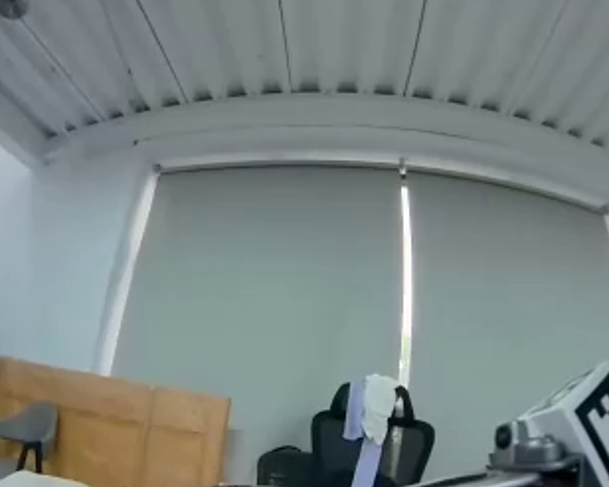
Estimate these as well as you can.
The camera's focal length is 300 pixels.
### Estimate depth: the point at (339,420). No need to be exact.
In camera coordinates, the point at (339,420) has a depth of 1.1 m.

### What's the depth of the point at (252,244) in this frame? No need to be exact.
The depth of the point at (252,244) is 1.8 m.

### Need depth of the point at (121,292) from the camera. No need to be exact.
The camera sees the point at (121,292) at a depth of 1.6 m.

